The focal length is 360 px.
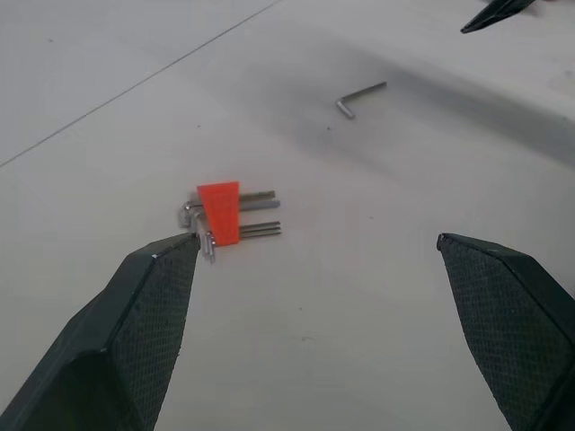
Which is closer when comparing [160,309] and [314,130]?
[160,309]

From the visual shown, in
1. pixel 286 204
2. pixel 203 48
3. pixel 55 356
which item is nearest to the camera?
pixel 55 356

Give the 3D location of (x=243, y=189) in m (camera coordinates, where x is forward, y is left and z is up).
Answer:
(0.275, 0.034, 0.021)

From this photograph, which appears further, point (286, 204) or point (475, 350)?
point (286, 204)

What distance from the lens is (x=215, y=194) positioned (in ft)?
0.82

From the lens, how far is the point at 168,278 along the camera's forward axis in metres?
0.08

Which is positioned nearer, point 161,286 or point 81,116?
point 161,286

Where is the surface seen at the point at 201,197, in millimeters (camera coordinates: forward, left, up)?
(250, 61, 13)

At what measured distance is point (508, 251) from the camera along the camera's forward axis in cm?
8.0

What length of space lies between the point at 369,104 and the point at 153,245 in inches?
12.13

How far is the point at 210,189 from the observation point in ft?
0.83

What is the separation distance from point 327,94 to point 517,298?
31.3 centimetres

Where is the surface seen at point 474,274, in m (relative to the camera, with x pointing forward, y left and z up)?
(0.085, -0.044, -0.014)

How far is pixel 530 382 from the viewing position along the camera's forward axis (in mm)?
66

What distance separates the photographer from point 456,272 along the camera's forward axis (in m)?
0.10

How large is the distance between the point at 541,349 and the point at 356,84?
1.124 feet

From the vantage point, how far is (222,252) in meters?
0.24

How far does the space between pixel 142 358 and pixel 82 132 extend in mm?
291

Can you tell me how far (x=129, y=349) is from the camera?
62 millimetres

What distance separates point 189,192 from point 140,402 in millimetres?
216

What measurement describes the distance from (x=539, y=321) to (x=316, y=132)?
0.27 metres

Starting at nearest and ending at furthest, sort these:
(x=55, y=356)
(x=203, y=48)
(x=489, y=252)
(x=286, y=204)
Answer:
(x=55, y=356) → (x=489, y=252) → (x=286, y=204) → (x=203, y=48)

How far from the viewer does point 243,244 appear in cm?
24.5
